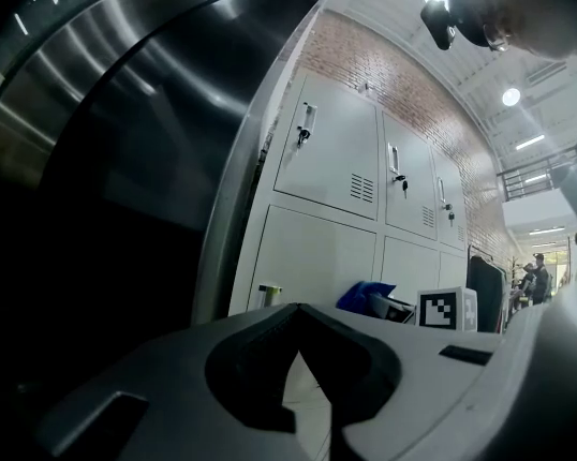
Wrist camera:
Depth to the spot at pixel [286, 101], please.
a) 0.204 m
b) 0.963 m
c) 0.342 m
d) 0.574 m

c

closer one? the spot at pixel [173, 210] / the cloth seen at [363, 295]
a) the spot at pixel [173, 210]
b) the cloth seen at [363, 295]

a

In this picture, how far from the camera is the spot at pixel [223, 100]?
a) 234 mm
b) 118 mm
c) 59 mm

b

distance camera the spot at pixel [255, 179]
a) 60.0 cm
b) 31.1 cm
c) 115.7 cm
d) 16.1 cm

b

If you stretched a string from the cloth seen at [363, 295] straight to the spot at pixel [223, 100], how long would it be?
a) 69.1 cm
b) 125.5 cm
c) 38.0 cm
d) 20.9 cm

c

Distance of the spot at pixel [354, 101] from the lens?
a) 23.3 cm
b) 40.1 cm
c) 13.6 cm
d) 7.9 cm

b

